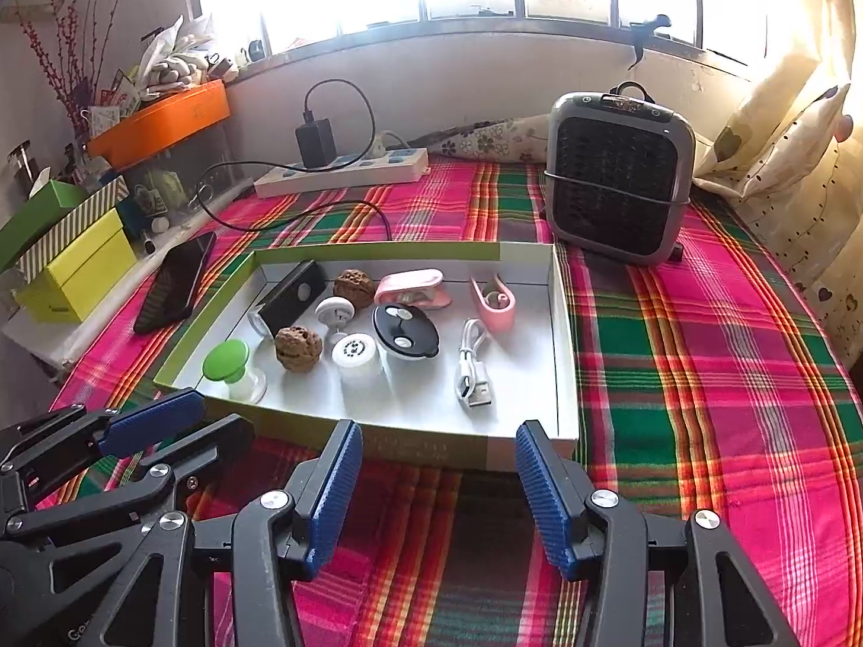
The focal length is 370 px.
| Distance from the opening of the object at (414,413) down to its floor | 3.4 centimetres |
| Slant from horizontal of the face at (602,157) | 86° |
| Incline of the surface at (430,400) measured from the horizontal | 0° |
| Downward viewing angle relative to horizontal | 43° |
